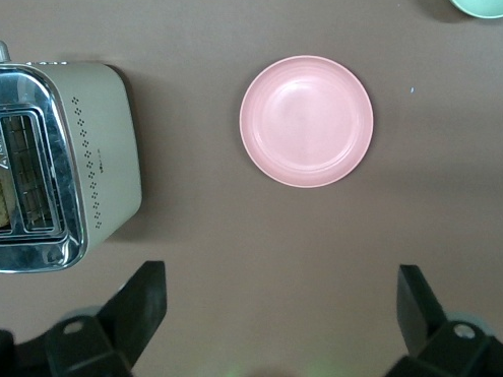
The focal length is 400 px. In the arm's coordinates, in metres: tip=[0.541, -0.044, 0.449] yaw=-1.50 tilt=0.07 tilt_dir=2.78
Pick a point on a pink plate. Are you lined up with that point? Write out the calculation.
Pink plate: pixel (306, 121)
Where the gripper would land: (309, 132)
Error right in the picture ≈ -0.005 m
Error up in the picture ≈ 0.017 m
Picture right, in the arm's axes = (cos(yaw), sin(yaw)) = (cos(-1.50), sin(-1.50)) = (0.071, -0.997)
Picture up, in the arm's axes = (-sin(yaw), cos(yaw)) = (0.997, 0.071)
Move = error right · picture right + error up · picture up = -0.005 · (0.071, -0.997) + 0.017 · (0.997, 0.071) = (0.017, 0.006) m
New position = tip + move = (0.541, -0.044) + (0.017, 0.006) = (0.558, -0.038) m
Distance to move = √(0.017² + 0.006²) = 0.018 m
Lined up (within 0.02 m)? 0.018 < 0.02, so yes
